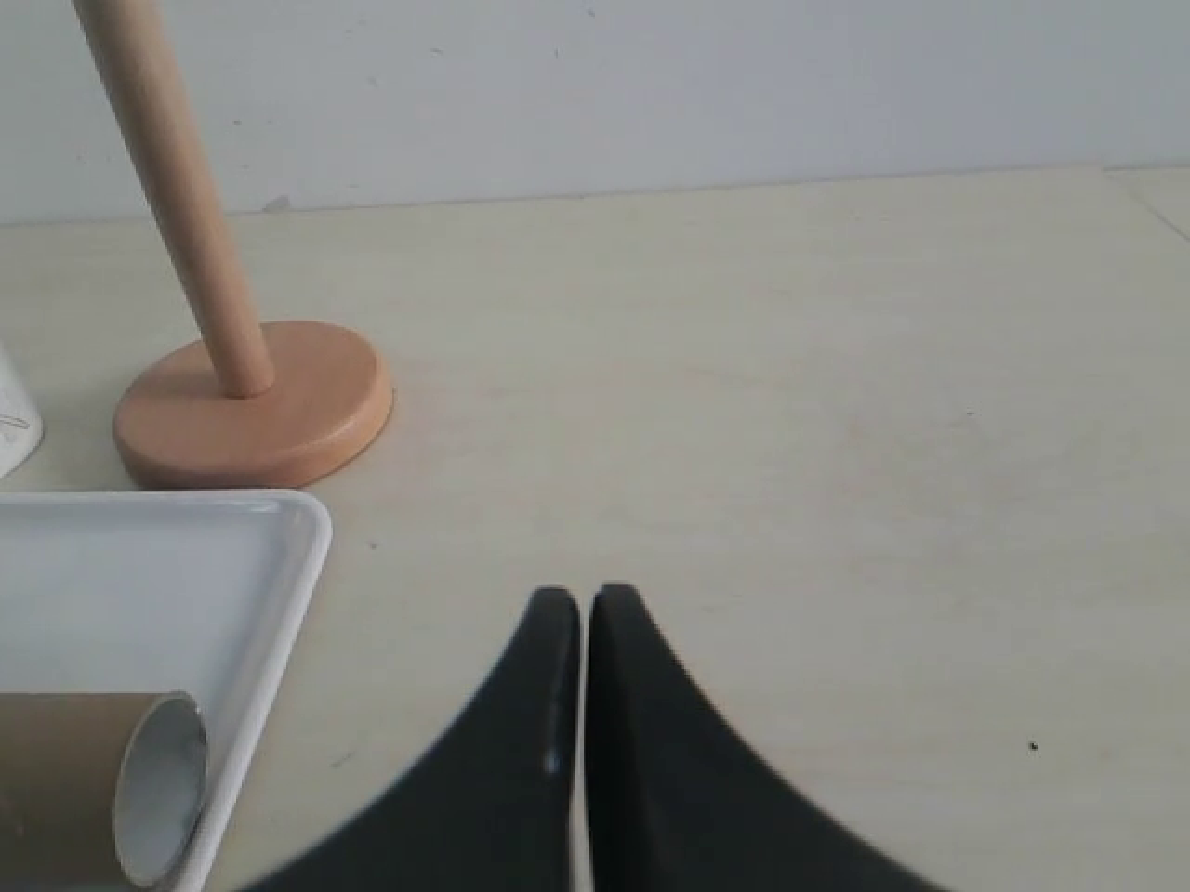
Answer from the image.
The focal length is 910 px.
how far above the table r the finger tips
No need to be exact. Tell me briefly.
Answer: I'd estimate 17 cm.
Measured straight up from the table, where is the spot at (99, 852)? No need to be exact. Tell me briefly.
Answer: Its height is 4 cm.
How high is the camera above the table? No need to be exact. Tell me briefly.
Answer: The camera is at 26 cm.
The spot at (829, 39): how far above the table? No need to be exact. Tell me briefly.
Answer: Its height is 10 cm.
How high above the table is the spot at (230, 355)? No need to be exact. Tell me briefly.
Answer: Its height is 4 cm.
